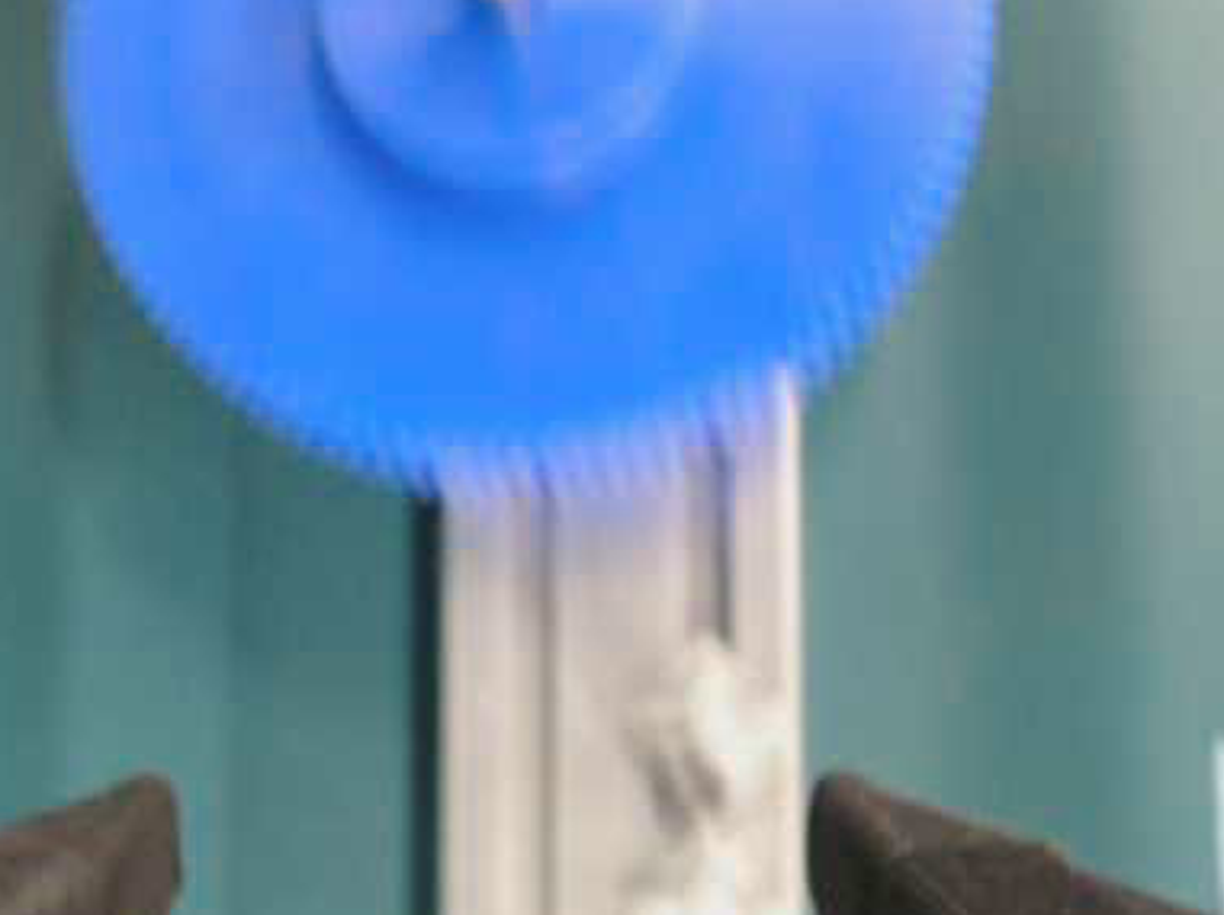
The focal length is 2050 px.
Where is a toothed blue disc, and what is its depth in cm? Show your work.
Pixel: (448, 226)
Edges: (104, 235), (936, 235)
Size in the image = 936 − 104 = 832 px
Physical size ≈ 13.8 cm
Distance from the camera = focal length × physical size / size in the image = 2050 × 13.8 / 832 = 34.0 cm
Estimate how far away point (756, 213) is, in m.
0.331
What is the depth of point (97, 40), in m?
0.346
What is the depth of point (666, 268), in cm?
33.1
